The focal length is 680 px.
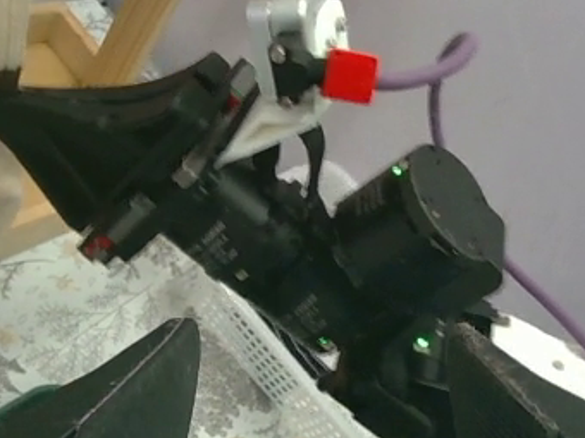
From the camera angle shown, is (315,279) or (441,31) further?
(441,31)

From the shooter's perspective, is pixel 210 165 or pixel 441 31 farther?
pixel 441 31

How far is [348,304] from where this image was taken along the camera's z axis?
1.043ft

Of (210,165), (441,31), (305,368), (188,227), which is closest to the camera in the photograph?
(210,165)

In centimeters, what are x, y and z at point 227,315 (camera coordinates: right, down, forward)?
(-6.1, 9.3, 64.9)

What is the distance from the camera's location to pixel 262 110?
270 millimetres

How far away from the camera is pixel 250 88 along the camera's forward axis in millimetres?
300

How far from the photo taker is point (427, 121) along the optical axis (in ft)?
2.404

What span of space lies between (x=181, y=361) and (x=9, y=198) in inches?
10.01

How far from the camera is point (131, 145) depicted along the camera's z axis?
291 millimetres

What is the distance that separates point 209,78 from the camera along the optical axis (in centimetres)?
28.9

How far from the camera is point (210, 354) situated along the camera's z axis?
0.686 m

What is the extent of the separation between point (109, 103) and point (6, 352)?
0.355 m

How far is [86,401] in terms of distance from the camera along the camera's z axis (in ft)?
0.316

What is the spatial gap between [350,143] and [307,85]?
55.8 centimetres

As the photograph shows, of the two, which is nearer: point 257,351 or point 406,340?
point 406,340

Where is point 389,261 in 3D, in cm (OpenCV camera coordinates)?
(4.2, 1.9, 28.6)

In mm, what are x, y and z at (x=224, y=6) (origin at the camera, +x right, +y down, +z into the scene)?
(-82, -260, 842)

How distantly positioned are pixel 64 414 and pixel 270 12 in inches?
7.23

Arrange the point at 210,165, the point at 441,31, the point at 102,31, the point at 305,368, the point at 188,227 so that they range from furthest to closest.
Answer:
the point at 102,31 > the point at 441,31 > the point at 305,368 > the point at 188,227 > the point at 210,165

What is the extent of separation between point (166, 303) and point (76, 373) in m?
0.123

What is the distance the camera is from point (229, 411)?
65.9 cm

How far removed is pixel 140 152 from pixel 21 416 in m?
0.209
